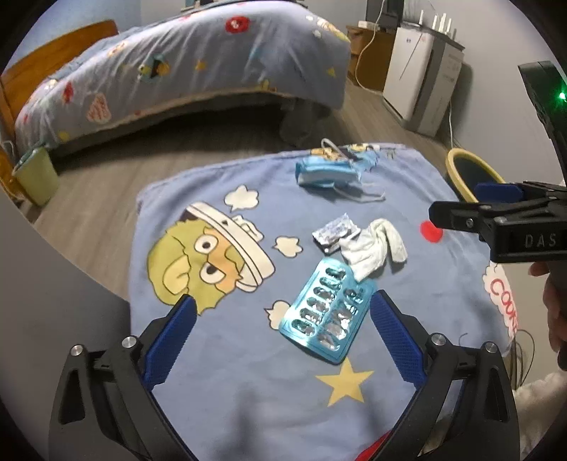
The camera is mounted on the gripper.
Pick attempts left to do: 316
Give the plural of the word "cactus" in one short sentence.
The plural of "cactus" is "cacti" or "cactuses".

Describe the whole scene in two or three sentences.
Several small items lie on a blue-grey cloth with cartoon prints, including a face mask, a blister pack and a crumpled white item. Black gripper fingers with blue pads reach in from the bottom and the right. Behind them are a bed, a wood-look floor and a white appliance-like box.

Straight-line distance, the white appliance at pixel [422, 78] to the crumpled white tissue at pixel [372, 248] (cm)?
approx. 103.7cm

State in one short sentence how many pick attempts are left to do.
There are 316 pick attempts left to do.

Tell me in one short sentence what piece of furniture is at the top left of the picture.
It is a bed with a wooden headboard.

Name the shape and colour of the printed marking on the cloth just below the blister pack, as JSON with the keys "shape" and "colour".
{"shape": "star", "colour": "yellow"}

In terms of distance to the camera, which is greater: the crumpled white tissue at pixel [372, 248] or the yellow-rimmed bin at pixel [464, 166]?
the yellow-rimmed bin

